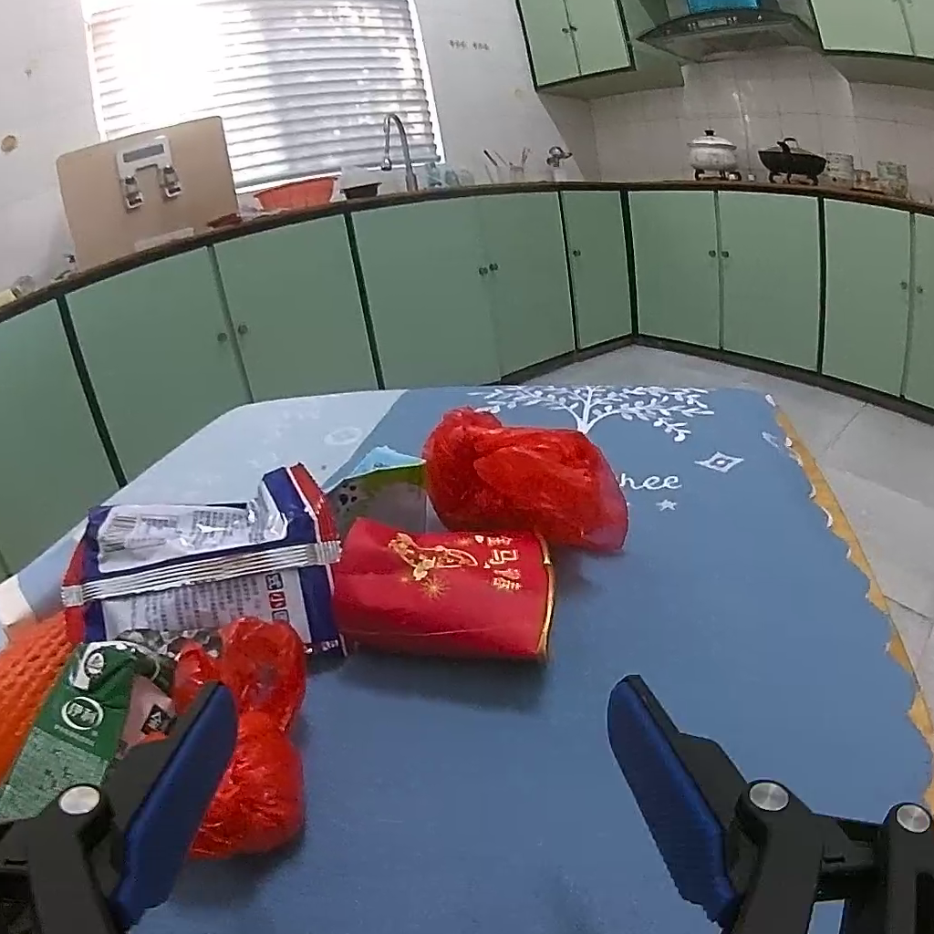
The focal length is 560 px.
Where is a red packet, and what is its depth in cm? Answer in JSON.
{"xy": [409, 593], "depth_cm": 20.2}
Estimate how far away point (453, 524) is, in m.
0.295
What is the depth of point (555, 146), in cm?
238.4
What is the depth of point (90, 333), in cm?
123.8
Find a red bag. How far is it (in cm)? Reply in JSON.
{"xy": [491, 473], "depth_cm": 24.7}
